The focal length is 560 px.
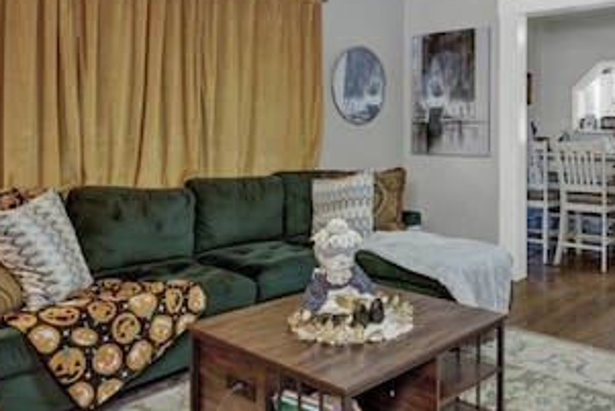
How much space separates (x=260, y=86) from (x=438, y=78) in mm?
1575

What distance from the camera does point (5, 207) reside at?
113 inches

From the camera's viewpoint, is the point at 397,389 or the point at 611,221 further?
the point at 611,221

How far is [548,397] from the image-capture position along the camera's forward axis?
2.33m

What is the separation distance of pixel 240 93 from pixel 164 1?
2.37ft

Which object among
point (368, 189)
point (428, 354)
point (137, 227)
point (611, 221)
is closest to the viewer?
point (428, 354)

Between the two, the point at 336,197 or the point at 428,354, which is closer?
the point at 428,354

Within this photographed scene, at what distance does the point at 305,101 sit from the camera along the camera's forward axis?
4.16 meters

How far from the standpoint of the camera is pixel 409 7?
4.81m

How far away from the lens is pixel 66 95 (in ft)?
10.4

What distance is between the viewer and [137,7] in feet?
11.0

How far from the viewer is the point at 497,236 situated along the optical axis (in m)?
4.30

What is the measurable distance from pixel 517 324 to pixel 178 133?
91.3 inches

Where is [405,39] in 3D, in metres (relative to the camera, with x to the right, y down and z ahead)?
(0.88, -1.48, 4.85)

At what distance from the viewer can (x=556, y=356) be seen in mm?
2733

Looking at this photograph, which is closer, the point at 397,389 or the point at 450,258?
the point at 397,389

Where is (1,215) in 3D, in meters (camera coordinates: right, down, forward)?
(-1.19, 0.02, 2.62)

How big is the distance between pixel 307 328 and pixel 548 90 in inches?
227

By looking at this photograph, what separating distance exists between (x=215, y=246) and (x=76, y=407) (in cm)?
114

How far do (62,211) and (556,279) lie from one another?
3.35m

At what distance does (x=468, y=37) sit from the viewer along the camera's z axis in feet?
14.2

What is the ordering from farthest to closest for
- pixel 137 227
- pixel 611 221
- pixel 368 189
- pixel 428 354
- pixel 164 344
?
pixel 611 221 → pixel 368 189 → pixel 137 227 → pixel 164 344 → pixel 428 354

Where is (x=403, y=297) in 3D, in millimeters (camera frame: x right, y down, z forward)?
(409, 375, 2342)
